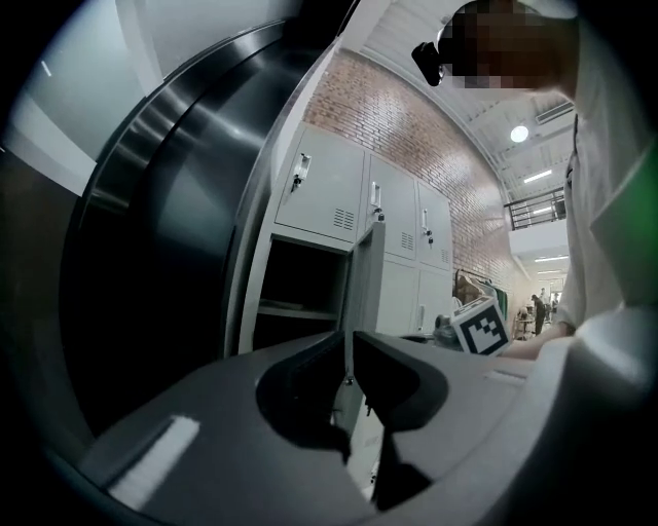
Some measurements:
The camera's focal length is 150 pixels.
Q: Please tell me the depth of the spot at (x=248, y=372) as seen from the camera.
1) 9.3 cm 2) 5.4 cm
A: 2) 5.4 cm
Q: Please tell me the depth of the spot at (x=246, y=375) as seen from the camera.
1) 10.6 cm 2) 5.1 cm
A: 2) 5.1 cm
